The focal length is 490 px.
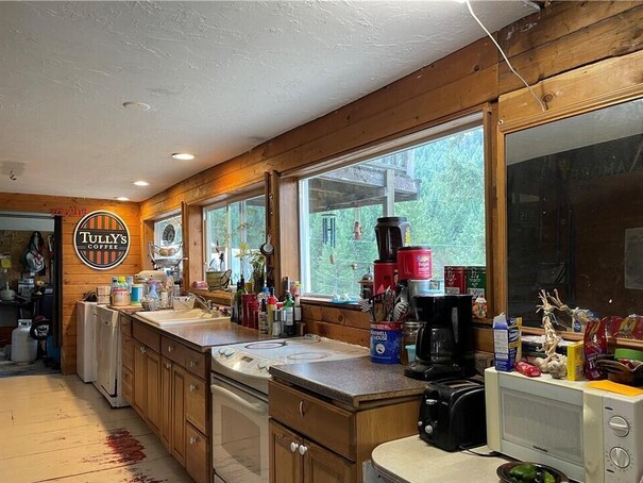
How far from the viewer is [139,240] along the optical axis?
6.19 m

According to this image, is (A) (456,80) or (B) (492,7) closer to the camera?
(B) (492,7)

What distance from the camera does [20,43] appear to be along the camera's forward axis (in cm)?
180

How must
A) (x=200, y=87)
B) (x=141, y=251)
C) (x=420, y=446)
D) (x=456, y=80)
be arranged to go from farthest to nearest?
(x=141, y=251)
(x=200, y=87)
(x=456, y=80)
(x=420, y=446)

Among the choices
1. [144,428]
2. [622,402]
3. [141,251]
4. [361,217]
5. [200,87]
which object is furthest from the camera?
[141,251]

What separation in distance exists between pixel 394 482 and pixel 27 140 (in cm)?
312

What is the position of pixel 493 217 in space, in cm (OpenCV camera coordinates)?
(61, -8, 174)

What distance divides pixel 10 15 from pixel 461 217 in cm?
180

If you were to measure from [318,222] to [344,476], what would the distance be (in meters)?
1.82

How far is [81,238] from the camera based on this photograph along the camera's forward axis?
5817 mm

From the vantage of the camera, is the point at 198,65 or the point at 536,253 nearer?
the point at 536,253

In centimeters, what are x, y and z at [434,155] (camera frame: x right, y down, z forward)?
(51, -39, 224)

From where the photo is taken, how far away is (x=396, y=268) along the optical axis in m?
2.15

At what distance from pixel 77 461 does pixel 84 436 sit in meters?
0.50

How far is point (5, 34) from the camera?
1727 mm

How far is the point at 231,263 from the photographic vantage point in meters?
4.37

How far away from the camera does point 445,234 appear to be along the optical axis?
2.17 meters

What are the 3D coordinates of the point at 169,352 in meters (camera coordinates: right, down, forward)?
(-0.96, 0.70, 3.10)

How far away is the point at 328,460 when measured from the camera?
5.07ft

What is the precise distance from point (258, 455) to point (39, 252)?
23.9 ft

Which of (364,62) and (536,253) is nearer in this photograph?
(536,253)

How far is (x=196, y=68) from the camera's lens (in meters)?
2.04

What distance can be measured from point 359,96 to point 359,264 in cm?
89
